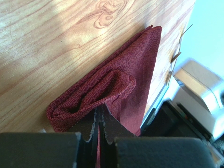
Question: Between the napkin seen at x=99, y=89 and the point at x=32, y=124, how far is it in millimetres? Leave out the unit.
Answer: 60

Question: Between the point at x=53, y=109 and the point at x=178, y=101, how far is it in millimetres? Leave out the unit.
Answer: 149

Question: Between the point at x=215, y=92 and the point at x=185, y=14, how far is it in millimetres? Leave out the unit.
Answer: 332

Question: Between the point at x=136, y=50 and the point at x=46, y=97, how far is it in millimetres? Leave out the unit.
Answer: 110

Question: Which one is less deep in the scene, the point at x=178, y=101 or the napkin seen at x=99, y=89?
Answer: napkin seen at x=99, y=89

